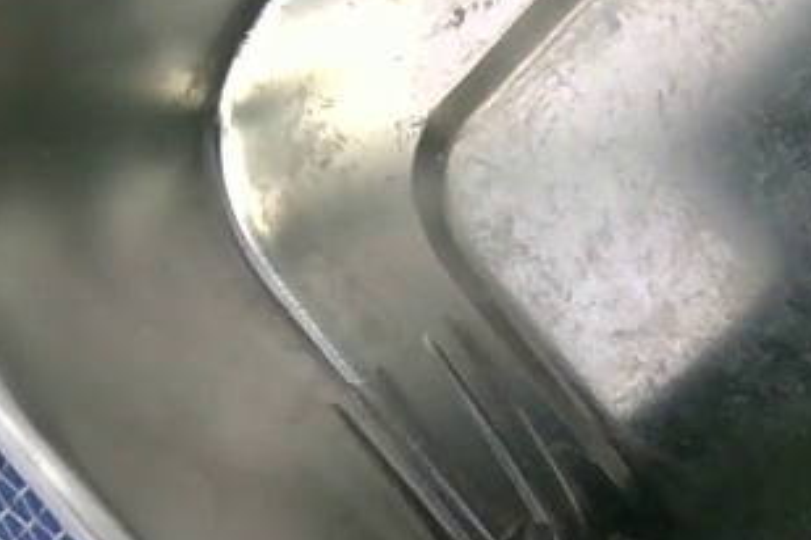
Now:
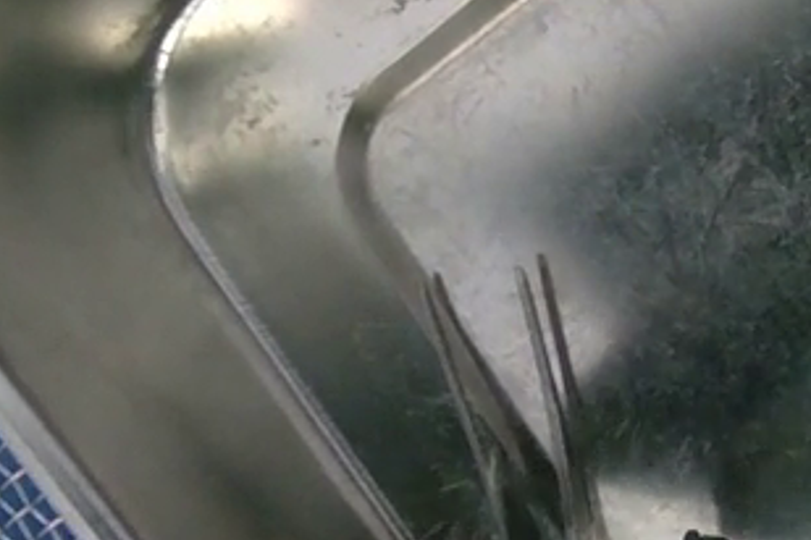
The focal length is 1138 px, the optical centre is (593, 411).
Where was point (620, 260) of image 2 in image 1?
[732, 287]
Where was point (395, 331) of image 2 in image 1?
[497, 377]
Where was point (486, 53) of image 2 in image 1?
[561, 57]
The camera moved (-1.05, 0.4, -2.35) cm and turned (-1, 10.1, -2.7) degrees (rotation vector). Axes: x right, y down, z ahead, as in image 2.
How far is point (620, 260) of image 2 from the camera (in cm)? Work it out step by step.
Match in image 1: (732, 287)
Lens distortion: small
With the camera's turn undone = (732, 287) rotated by (1, -10.1, 2.7) degrees = (537, 270)
Parallax in x = 537 - 620 = -83 px
Pixels from centre = 537 - 593 = -56 px
Depth = (focal length · move right - pixels from centre · move ahead) / parallax = (1138 · (-1.05) - (-56) · (-2.35)) / (-83) = (-1194.9 - 131.6) / (-83) = -1326.5 / (-83) = 16.0 cm
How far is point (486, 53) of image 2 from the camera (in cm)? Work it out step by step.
Match in image 1: (561, 57)
Lens distortion: small
With the camera's turn undone = (561, 57) rotated by (1, -10.1, 2.7) degrees = (374, 22)
Parallax in x = 374 - 486 = -112 px
Pixels from centre = 374 - 593 = -219 px
Depth = (focal length · move right - pixels from centre · move ahead) / parallax = (1138 · (-1.05) - (-219) · (-2.35)) / (-112) = (-1194.9 - 514.65) / (-112) = -1709.55 / (-112) = 15.3 cm
